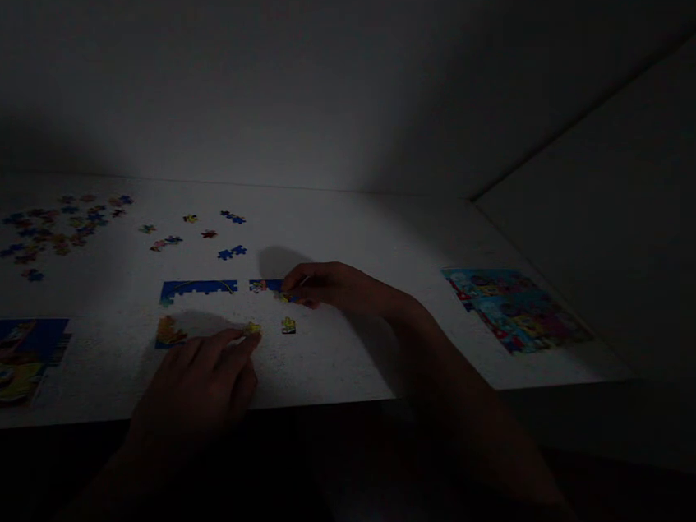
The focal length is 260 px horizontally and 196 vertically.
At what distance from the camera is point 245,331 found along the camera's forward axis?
264 mm

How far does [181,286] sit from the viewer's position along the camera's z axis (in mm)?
275

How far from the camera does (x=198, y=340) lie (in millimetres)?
211

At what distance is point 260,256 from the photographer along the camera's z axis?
34.9 cm

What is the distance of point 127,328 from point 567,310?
0.609 meters

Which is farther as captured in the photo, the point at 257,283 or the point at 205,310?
the point at 257,283

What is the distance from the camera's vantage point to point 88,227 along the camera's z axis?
27.3cm

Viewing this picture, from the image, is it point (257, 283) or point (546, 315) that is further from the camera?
point (546, 315)

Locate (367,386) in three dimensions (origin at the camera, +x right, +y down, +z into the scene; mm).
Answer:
(18, 176, 286)

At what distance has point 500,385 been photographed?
336 mm

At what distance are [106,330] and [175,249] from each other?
0.500ft

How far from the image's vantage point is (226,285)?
299 mm

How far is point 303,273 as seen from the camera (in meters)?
0.299

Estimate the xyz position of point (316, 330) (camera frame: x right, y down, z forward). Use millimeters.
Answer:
(-38, 110, 308)

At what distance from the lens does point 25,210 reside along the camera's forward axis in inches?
9.79

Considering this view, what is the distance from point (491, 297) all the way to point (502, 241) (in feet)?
0.565

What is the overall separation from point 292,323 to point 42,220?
38.8 centimetres

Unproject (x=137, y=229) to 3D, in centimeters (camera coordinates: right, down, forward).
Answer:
(-29.6, -6.1, 30.1)

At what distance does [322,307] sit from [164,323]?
19.0 cm

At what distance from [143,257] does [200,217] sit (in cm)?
12.3

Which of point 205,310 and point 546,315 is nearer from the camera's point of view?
point 205,310
